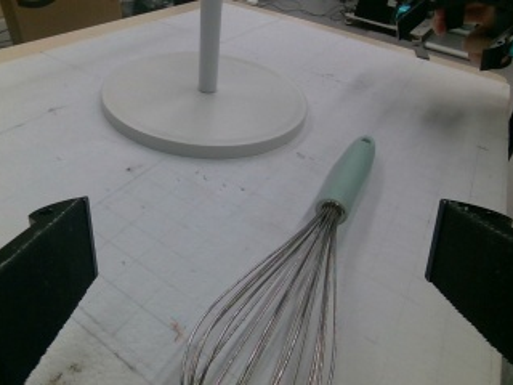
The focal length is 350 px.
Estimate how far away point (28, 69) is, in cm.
38.1
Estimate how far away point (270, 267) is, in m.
0.21
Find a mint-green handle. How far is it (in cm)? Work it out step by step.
Location: (350, 172)
Opposite edges: (332, 168), (363, 184)
Size in pixels = sqrt((363 - 332)^2 + (184 - 168)^2) = 35 px
Physical size: about 2.5 cm
Distance from the camera = focal length * physical size / size in pixels = 350 * 2.5 / 35 = 25.0 cm
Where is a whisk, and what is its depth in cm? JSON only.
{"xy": [262, 340], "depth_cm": 17.6}
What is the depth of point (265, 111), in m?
0.34
